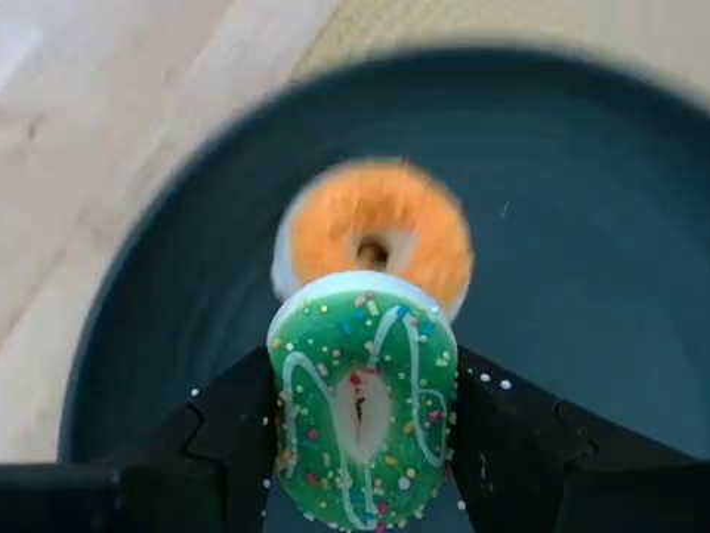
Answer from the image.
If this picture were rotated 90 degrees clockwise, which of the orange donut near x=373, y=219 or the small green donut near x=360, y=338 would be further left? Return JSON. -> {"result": "the small green donut"}
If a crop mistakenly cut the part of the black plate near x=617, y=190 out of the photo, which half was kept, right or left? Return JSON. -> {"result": "left"}
